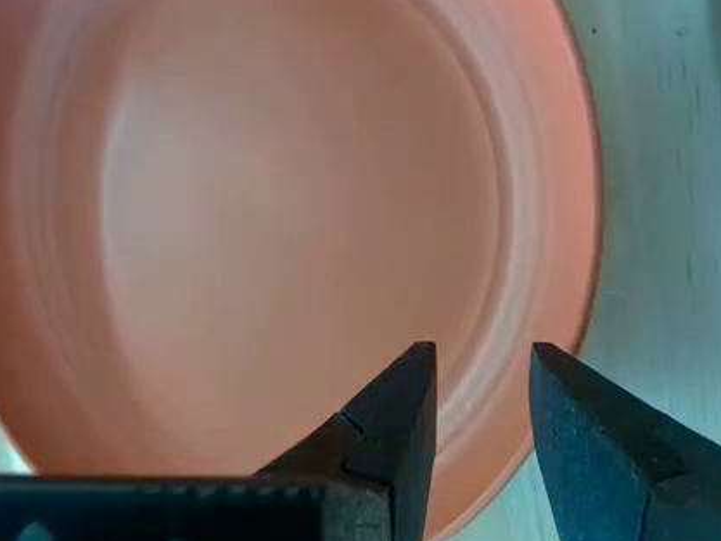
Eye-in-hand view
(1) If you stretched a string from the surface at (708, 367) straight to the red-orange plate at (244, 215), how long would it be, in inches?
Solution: approx 5.3 in
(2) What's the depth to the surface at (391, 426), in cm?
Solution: Maybe 7.0 cm.
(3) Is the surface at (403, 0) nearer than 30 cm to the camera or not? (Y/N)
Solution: Y
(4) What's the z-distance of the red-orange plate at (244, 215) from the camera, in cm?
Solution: About 17.7 cm from the camera.
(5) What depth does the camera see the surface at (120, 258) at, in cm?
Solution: The camera is 20.0 cm from the surface at (120, 258).
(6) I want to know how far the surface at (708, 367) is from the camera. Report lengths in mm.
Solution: Around 122 mm.
